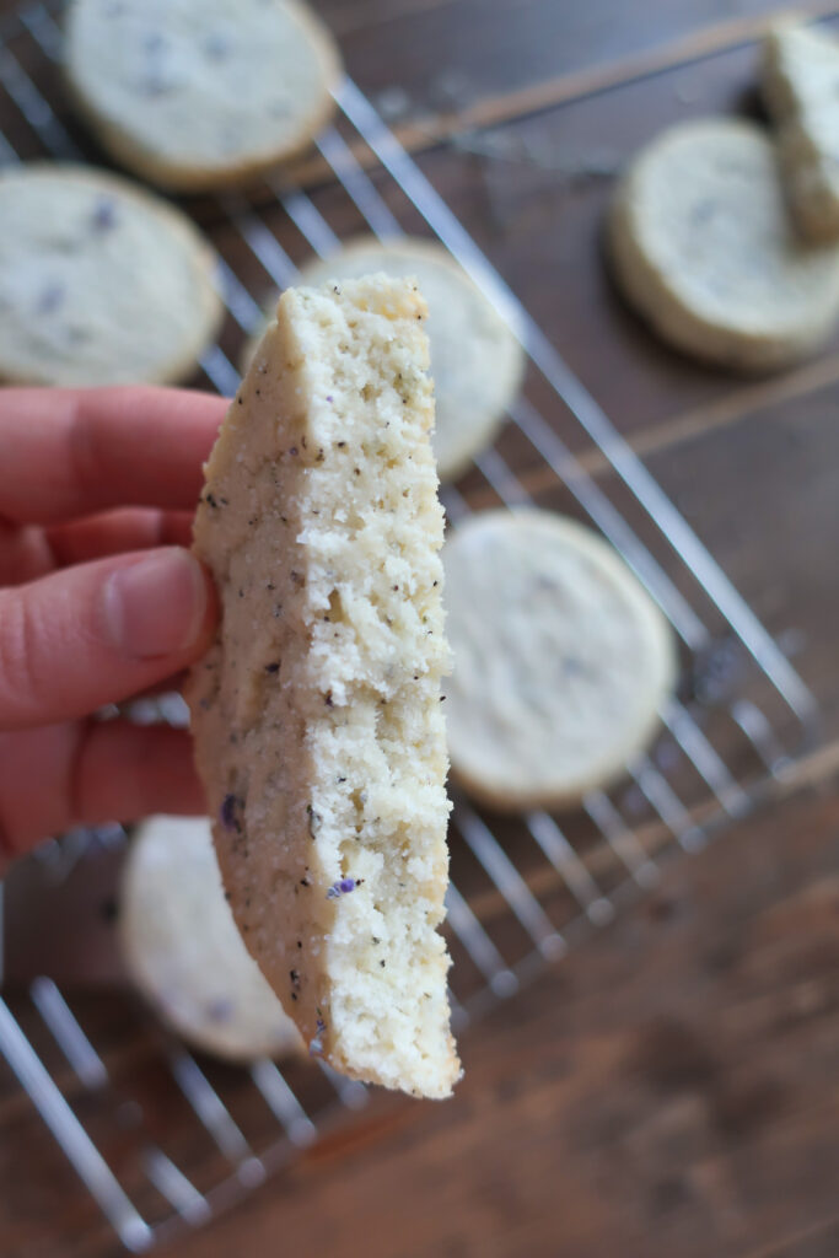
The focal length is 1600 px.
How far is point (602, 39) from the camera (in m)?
0.393
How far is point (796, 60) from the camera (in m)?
0.379
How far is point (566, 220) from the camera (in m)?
0.380
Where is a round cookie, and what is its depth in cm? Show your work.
Location: (546, 660)
Edges: (533, 509), (561, 802)
Size in pixels = sqrt((561 - 533)^2 + (802 - 509)^2) = 294 px
Physical size ≈ 6.3 cm
Distance from the camera = focal length * physical size / size in pixels = 1600 * 6.3 / 294 = 34.3 cm
